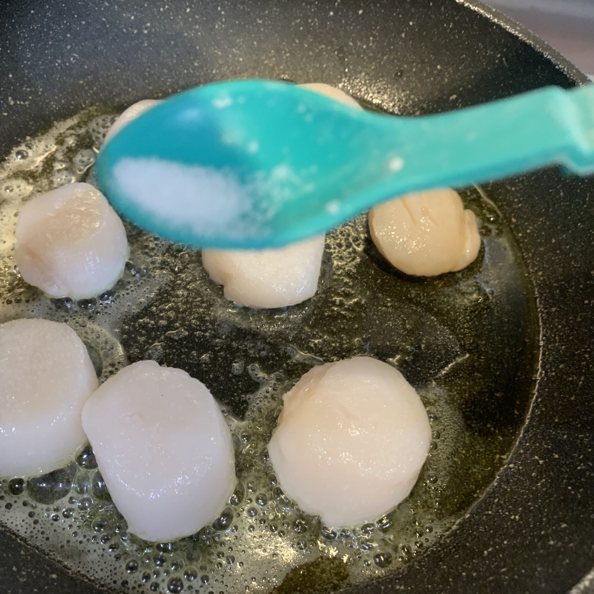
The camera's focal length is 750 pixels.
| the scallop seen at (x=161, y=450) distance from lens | 0.192 metres |
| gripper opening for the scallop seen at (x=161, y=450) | 0.035 metres |
